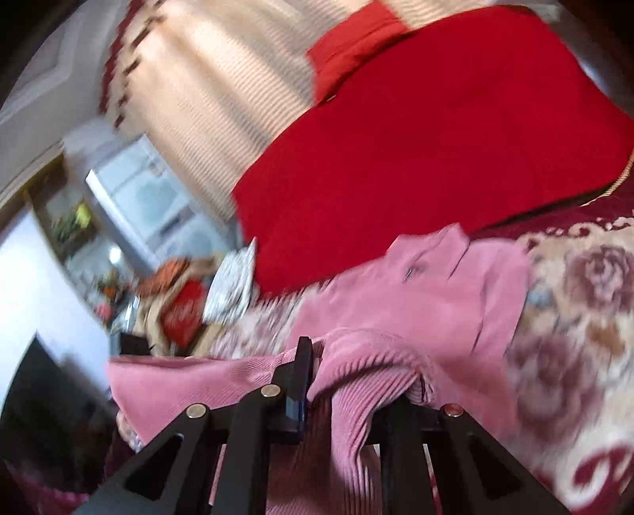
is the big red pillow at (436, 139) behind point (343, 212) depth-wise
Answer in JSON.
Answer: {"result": false}
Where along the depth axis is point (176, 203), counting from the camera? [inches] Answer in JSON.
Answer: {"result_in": 51.1}
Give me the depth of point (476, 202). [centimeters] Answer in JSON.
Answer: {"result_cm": 39.1}
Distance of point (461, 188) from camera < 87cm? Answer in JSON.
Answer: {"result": true}
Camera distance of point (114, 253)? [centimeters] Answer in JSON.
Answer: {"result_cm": 123.9}
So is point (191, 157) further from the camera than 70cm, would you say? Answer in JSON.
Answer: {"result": true}
